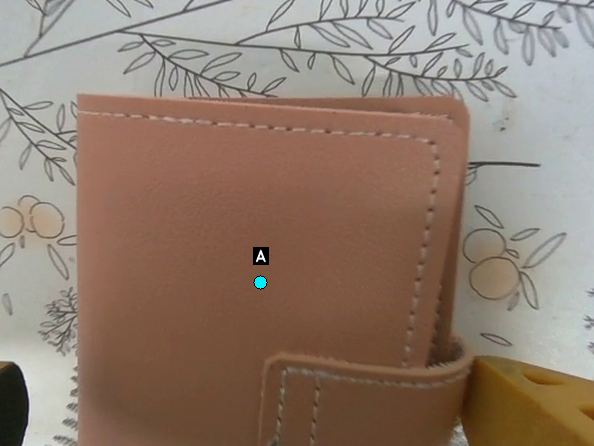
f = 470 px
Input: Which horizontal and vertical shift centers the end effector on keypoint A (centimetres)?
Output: 0.3 cm right and 2.6 cm up.
